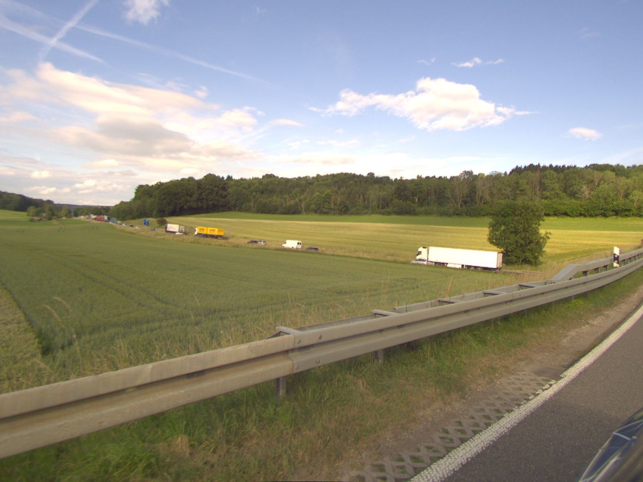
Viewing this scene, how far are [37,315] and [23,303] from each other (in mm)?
3672

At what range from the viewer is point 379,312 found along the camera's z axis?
2982 centimetres

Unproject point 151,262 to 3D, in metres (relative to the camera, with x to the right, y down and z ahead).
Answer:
(-24.29, 2.90, 55.99)

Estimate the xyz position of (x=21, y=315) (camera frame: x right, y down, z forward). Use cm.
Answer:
(-1904, 455, 2458)

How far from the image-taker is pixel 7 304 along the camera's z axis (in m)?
27.0

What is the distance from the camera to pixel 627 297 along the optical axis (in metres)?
10.4

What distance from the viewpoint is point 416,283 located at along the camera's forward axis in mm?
49241

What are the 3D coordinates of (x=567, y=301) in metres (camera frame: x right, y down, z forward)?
(5.16, 1.22, 8.61)

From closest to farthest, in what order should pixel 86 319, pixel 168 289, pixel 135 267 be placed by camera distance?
pixel 86 319
pixel 168 289
pixel 135 267

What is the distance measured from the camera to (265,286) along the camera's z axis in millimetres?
40670

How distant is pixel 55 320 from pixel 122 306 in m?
4.86

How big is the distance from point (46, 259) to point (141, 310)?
31827 millimetres

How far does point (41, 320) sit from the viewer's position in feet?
73.7

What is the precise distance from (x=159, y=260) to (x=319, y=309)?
3721 centimetres

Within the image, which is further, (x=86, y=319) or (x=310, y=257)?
(x=310, y=257)

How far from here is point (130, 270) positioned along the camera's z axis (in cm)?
4528

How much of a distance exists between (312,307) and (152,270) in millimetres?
26927

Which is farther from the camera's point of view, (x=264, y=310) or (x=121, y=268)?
(x=121, y=268)

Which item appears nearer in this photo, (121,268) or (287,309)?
(287,309)

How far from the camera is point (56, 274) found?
38.4 m

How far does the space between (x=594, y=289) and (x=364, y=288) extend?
32836 millimetres

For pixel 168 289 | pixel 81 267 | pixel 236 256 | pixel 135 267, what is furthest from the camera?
pixel 236 256

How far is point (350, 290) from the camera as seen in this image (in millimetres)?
40435
